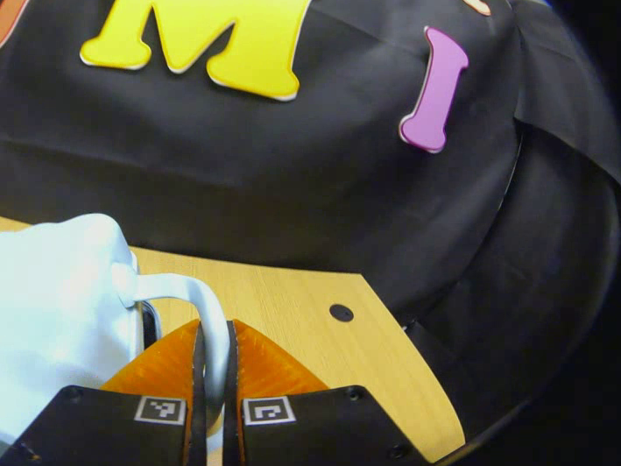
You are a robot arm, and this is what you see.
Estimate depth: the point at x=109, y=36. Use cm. 17
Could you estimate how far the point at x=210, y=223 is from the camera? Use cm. 38
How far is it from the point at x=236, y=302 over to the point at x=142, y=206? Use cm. 21
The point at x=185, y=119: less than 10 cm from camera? No.
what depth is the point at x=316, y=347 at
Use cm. 39
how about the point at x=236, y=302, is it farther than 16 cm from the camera Yes.
